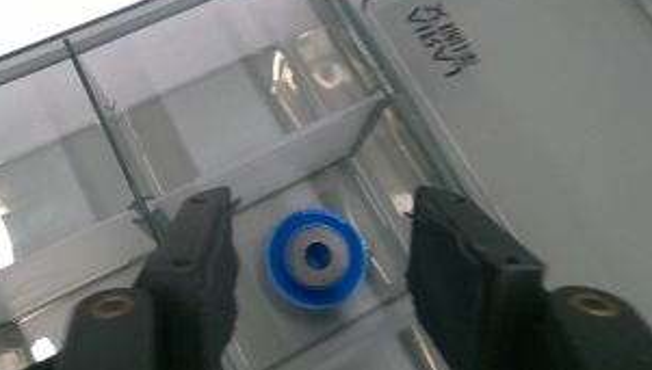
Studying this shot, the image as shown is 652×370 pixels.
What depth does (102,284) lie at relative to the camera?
12.8cm

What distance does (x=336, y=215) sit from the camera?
0.466ft

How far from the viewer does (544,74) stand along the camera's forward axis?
17.2 cm

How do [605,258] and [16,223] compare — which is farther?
[605,258]

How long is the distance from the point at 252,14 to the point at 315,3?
4.4 centimetres

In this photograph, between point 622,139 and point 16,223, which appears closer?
point 16,223

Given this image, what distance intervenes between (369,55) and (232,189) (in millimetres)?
50

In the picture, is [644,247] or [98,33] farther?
[644,247]

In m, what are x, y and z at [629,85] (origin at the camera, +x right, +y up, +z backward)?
(0.106, 0.035, -0.177)

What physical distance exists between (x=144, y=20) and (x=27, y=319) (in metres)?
0.090

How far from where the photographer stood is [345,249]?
5.57 inches

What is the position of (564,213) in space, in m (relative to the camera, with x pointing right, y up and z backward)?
(0.075, -0.009, -0.158)

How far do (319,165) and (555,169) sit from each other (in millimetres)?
78

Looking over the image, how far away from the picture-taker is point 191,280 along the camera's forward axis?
69 mm

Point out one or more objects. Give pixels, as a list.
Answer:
- small blue ring (317, 256)

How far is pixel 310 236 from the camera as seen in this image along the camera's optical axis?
0.458 feet

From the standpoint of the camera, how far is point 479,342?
7.5 centimetres

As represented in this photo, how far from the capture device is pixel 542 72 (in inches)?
6.76
